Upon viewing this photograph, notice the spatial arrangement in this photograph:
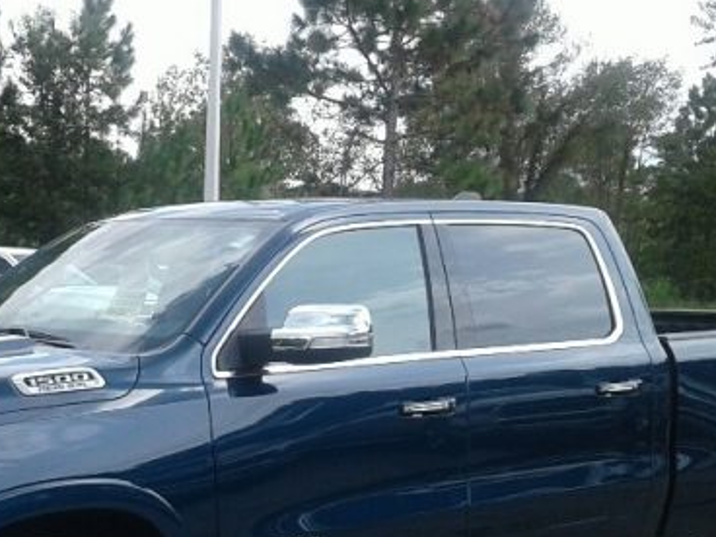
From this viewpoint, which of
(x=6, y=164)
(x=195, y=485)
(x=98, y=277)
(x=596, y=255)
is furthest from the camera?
(x=6, y=164)

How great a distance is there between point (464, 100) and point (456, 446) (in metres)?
34.2

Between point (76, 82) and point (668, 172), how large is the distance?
49.2ft

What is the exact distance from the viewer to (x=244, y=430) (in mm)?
4352

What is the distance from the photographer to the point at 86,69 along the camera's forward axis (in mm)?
34705

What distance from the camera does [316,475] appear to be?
4496 mm

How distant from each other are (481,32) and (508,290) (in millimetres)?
33456

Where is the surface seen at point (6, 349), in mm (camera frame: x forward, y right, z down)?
(4410, -1161, 266)

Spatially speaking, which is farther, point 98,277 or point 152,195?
point 152,195

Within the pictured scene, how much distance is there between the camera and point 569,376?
537cm

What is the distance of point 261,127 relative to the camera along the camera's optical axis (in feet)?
137

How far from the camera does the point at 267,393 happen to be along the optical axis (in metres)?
4.45

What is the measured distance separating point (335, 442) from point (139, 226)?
136cm

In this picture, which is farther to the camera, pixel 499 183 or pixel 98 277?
pixel 499 183

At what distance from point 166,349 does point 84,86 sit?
103ft

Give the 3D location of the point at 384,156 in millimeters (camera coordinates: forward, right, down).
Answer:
(40200, 738, -3257)

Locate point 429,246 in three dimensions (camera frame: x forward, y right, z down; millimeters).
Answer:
(5223, 266, -83)

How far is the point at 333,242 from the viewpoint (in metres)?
4.95

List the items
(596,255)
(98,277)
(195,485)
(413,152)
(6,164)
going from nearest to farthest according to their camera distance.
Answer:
1. (195,485)
2. (98,277)
3. (596,255)
4. (6,164)
5. (413,152)

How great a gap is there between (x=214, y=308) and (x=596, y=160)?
47.4 m

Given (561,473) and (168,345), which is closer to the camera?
(168,345)

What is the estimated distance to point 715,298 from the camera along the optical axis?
33101mm

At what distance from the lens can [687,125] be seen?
36.0 m
